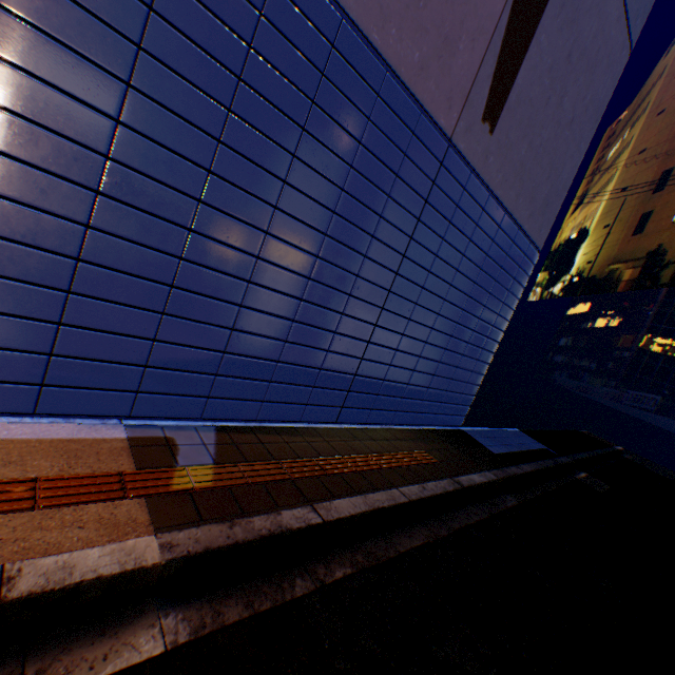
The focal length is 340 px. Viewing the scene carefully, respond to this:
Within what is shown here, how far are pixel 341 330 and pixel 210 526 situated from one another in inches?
113

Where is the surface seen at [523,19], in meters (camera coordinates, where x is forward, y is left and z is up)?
(4.92, -2.71, 4.63)

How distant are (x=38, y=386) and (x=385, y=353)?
4.26m

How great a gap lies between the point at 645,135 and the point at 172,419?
48.7m

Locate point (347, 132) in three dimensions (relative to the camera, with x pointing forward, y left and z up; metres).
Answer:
(3.78, -0.11, 2.30)

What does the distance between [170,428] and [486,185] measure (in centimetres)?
595

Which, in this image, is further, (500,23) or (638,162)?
(638,162)

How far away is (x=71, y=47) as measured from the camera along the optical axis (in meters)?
2.31

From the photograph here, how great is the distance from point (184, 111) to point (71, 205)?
3.86 feet

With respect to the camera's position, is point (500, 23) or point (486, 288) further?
point (486, 288)

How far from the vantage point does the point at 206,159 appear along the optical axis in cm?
303

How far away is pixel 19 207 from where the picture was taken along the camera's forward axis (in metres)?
2.41

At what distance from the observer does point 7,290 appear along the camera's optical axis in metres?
2.52

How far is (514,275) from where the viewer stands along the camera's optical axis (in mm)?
7359

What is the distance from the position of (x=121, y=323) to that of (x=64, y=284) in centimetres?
51

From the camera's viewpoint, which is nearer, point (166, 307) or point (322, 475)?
point (166, 307)

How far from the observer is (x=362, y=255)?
4.52 meters

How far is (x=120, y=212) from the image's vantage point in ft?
9.11

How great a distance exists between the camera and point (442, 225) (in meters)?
5.32

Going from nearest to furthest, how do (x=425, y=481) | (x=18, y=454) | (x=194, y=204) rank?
(x=18, y=454) < (x=194, y=204) < (x=425, y=481)

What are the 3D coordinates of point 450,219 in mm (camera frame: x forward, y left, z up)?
(5402, -1815, 1882)

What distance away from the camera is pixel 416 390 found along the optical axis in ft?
21.3

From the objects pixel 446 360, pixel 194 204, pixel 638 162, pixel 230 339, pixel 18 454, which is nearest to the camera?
pixel 18 454
